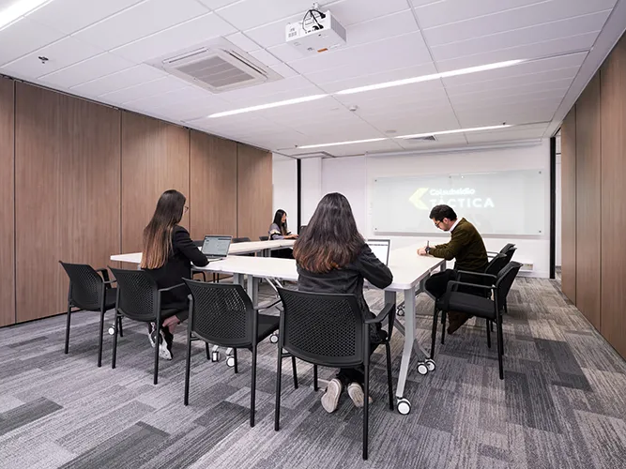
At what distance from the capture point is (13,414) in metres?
2.11

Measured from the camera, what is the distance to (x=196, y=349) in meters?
3.18

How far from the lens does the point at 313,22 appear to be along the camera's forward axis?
257cm

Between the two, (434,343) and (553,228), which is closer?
(434,343)

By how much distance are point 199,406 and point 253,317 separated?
74 cm

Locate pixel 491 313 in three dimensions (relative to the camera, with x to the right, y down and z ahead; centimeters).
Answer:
(135, 60, 271)

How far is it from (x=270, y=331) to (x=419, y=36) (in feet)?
8.64

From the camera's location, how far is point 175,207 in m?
2.75

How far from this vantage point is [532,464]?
1688 mm

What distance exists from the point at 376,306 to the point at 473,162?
454 cm

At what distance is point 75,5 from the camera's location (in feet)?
8.32

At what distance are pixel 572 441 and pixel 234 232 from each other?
19.5ft

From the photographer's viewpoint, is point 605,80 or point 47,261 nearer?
point 605,80

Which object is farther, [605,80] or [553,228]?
[553,228]

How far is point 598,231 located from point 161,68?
182 inches

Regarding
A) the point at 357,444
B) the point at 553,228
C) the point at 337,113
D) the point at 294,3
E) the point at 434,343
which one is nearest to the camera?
the point at 357,444

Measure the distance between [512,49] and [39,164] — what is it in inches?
198

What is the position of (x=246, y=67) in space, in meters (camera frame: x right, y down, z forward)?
(-0.66, -1.66, 3.52)

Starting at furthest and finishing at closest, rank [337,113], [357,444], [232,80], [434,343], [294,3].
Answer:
[337,113] → [232,80] → [434,343] → [294,3] → [357,444]

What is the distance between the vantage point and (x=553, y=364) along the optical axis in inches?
112

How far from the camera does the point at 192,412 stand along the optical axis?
2.15m

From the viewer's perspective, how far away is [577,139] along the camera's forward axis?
4.43 meters

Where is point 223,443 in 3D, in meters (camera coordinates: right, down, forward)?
(-0.46, 1.09, 1.85)
